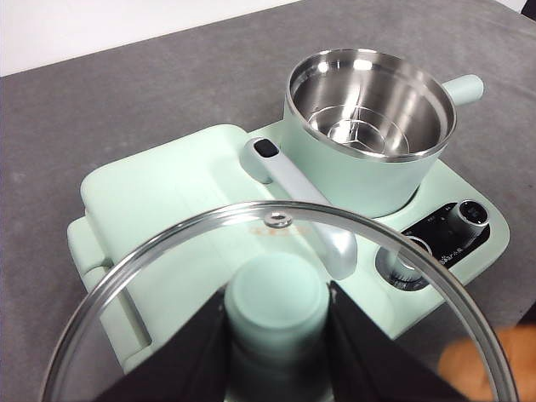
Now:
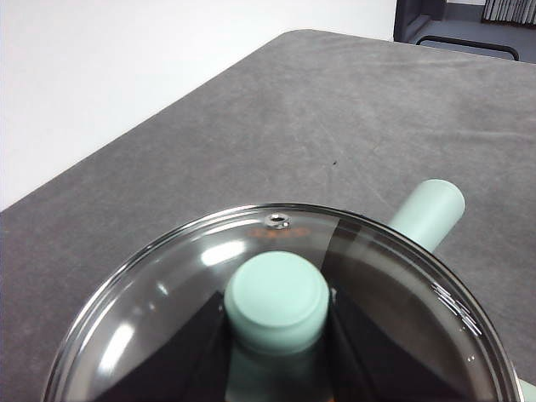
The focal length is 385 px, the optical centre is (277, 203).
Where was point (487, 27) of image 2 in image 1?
out of view
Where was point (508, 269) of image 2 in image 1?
[497, 165]
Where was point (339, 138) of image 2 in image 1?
[431, 60]
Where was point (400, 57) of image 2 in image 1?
[507, 21]
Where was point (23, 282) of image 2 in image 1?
[210, 68]
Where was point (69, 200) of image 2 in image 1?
[240, 34]
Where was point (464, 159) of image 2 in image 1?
[511, 103]
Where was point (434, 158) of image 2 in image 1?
[490, 95]
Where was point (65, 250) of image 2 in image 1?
[236, 61]
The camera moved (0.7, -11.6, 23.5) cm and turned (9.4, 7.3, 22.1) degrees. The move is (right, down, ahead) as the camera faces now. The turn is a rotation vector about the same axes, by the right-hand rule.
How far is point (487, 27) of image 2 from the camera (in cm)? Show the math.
In image 1: out of view, so can't triangulate
Depth by eye ≈ 285.9 cm
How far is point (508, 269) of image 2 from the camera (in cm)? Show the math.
In image 1: (497, 165)
Lens distortion: small
With the camera's turn undone = (497, 165) rotated by (-9.4, -7.3, -22.1) degrees = (418, 162)
Parallax in y = 162 − 269 = -107 px
Pixels from centre = 162 − 203 = -41 px
Depth = (focal length × move down − pixels from centre × move ahead) / parallax = (385 × (-11.6) − (-41) × 23.5) / (-107) = (-4466 − (-963.5)) / (-107) = -3502.5 / (-107) = 32.7 cm
